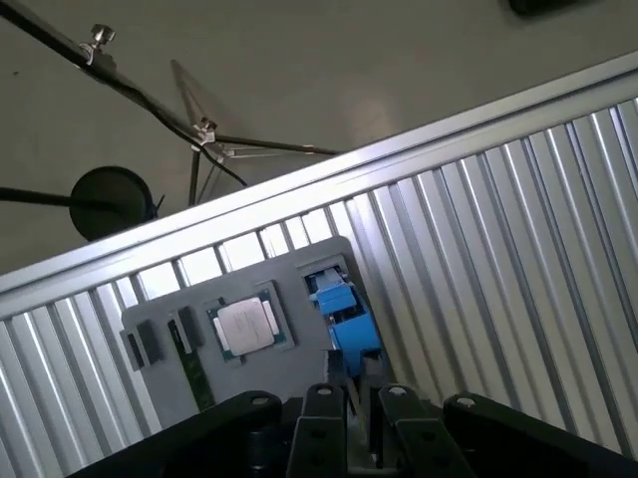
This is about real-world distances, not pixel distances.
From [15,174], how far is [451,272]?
1341 millimetres

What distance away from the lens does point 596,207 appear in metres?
0.345

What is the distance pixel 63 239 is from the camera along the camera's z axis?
1.155 m

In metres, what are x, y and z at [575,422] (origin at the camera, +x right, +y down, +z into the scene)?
(0.223, 0.155, 0.338)

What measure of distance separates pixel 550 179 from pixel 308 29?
1.058 m

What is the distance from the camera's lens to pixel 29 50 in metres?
1.191

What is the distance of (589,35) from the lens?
1175mm

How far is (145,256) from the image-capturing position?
34.6cm

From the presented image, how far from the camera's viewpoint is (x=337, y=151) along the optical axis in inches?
46.09

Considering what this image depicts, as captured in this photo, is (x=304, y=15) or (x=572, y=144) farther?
(x=304, y=15)

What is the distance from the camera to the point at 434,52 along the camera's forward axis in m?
1.180

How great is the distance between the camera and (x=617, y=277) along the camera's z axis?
343 mm

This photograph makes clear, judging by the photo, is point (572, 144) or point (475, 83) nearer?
point (572, 144)

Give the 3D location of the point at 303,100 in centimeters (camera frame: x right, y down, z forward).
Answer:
(-4.5, -43.1, 117.5)

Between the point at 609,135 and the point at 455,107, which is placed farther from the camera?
the point at 455,107

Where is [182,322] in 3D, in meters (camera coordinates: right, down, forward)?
(-0.112, 0.064, 0.325)

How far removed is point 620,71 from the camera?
1.100 ft

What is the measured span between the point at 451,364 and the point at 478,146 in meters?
0.193

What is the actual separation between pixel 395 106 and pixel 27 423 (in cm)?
112.1

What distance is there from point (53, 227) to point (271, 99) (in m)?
0.751

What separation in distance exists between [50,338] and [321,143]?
37.18 inches
